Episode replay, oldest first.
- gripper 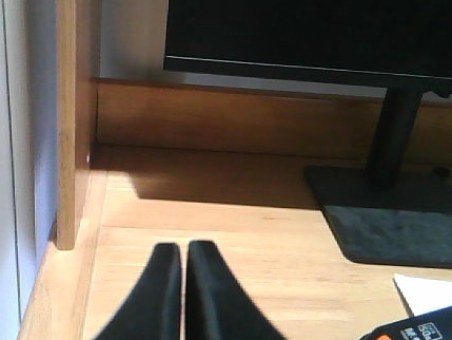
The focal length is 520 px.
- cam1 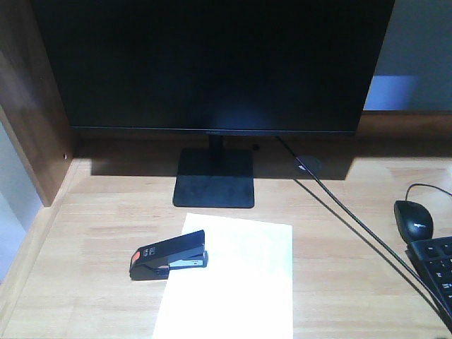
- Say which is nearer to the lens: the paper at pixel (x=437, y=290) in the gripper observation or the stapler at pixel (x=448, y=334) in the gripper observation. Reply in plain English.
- The stapler is closer.
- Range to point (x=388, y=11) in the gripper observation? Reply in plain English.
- Approximately 44.0 centimetres.
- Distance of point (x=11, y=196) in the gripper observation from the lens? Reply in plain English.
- 50.5 centimetres from the camera.
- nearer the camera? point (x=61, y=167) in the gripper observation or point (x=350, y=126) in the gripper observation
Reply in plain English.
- Point (x=61, y=167) in the gripper observation, it seems.
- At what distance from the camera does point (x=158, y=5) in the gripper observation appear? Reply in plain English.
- Roughly 60.9 centimetres from the viewpoint.
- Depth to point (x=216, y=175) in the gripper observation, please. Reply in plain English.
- 61.2 centimetres.
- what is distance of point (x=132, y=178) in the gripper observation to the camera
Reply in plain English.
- 58.0 centimetres.
